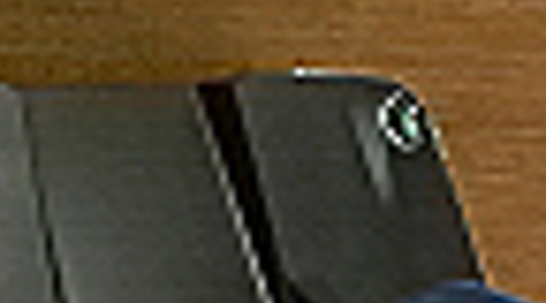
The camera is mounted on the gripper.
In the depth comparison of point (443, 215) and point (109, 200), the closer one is point (109, 200).
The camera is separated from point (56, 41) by 27.4 in.
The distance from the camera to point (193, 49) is 29.3 in.
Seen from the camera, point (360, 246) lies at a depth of 24.5 in.
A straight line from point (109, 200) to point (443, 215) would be 13.1 in long.
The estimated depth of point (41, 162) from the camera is 20.9 in.
